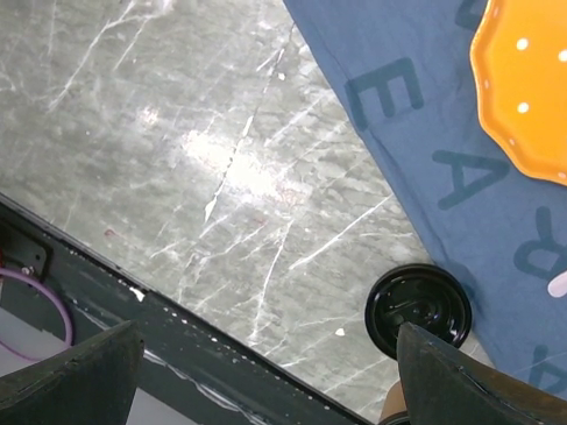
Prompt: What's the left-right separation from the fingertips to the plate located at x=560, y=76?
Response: Maybe 21 cm to the right.

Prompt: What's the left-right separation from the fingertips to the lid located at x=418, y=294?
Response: Maybe 12 cm to the right.

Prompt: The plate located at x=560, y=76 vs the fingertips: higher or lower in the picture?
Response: The plate located at x=560, y=76 is higher in the picture.

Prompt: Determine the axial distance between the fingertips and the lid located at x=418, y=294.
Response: The lid located at x=418, y=294: 16 cm.

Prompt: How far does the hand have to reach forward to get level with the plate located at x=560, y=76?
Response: 25 cm from the fingertips.

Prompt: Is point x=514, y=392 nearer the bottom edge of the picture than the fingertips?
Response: Yes.

